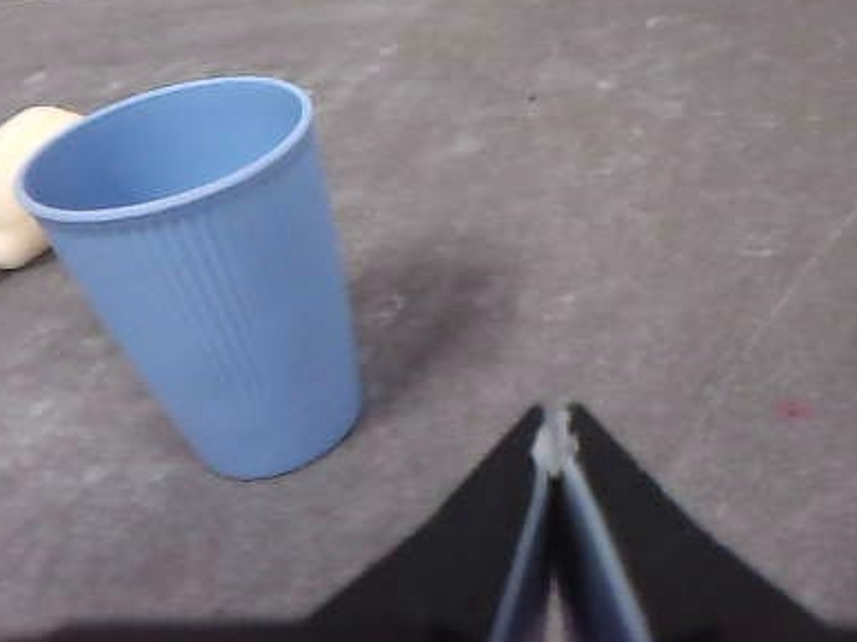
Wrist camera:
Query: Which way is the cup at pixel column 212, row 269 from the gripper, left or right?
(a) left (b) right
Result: a
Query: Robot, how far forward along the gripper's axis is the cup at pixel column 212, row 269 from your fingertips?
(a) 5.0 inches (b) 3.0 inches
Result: a
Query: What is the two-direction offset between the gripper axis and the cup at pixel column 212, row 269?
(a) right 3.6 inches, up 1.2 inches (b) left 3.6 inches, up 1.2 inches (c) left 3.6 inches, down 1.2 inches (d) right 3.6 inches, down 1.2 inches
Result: c
